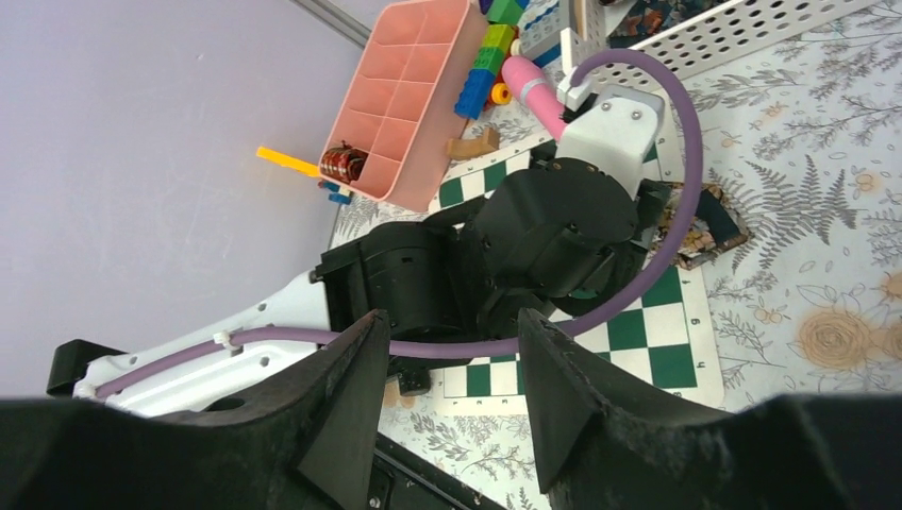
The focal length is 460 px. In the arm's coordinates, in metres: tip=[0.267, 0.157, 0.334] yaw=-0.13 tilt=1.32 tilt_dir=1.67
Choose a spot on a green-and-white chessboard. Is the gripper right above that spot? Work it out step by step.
Green-and-white chessboard: pixel (655, 340)
Going straight down, the gripper lands at: (729, 383)
Offset right in the image ≈ -0.054 m
Offset up in the image ≈ 0.042 m
Image right, in the arm's axes = (cos(yaw), sin(yaw)) = (cos(-0.13), sin(-0.13)) = (0.992, -0.130)
Image up, in the arm's axes = (-sin(yaw), cos(yaw)) = (0.130, 0.992)
Move = offset right * image right + offset up * image up = -0.054 * (0.992, -0.130) + 0.042 * (0.130, 0.992) = (-0.048, 0.049) m
Target = tip + move = (0.267, 0.157) + (-0.048, 0.049) = (0.219, 0.206) m
Distance to move = sqrt((-0.048)^2 + 0.049^2) = 0.069 m
Lined up (within 0.02 m)? 0.069 >= 0.02, so no
